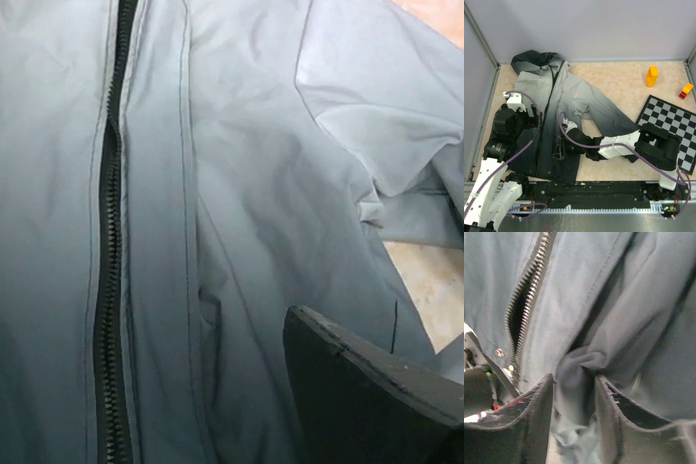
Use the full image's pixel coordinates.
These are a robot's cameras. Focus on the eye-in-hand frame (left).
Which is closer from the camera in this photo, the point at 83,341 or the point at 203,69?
the point at 83,341

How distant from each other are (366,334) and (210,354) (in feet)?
0.30

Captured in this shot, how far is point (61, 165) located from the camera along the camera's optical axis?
0.34m

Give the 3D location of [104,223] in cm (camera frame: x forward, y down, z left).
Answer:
(32.8, -0.5, 8.0)

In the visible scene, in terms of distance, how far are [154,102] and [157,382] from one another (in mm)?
189

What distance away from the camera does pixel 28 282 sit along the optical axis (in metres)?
0.31

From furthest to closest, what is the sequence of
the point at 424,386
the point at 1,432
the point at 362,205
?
the point at 362,205
the point at 1,432
the point at 424,386

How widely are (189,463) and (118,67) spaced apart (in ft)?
0.86

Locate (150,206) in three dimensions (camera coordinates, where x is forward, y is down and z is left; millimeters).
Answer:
(339, -16, 52)

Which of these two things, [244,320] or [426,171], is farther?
[426,171]

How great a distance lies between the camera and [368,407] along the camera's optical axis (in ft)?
0.33

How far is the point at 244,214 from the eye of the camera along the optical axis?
355mm

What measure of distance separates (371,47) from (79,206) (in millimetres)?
248

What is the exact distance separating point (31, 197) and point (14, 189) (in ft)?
0.04

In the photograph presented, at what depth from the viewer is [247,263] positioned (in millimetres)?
345

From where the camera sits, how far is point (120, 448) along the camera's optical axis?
0.29 meters

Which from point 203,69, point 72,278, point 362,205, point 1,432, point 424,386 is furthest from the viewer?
point 203,69

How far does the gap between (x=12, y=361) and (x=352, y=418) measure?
0.782ft

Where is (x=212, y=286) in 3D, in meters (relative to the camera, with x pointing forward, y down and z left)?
(0.332, 0.033, 0.013)

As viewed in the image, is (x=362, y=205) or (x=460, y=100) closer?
(x=362, y=205)

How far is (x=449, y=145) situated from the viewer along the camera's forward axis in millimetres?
377

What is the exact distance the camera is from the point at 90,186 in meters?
0.34

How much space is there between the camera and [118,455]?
28.5 centimetres
